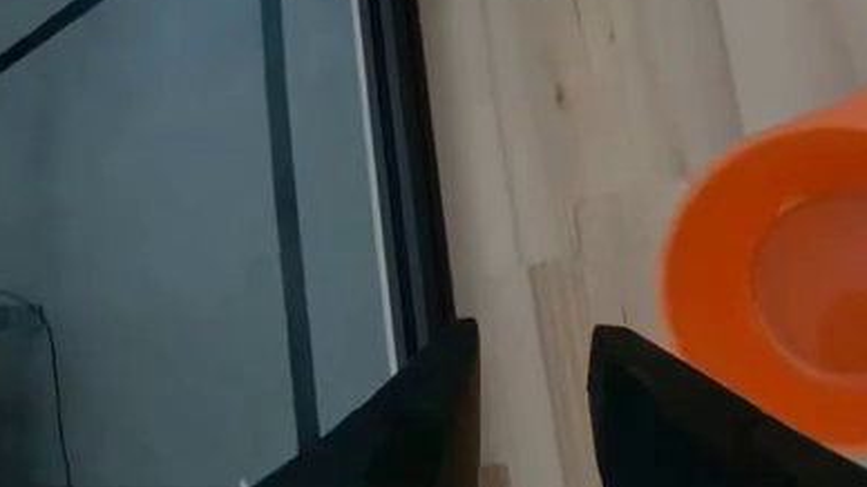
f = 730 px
### If the end effector travels 0.16 m straight along where it's pointed, does it stop short of the orange cup?
No

### Need the left-right offset of the orange cup wrt the fingertips.
Right 0.104 m

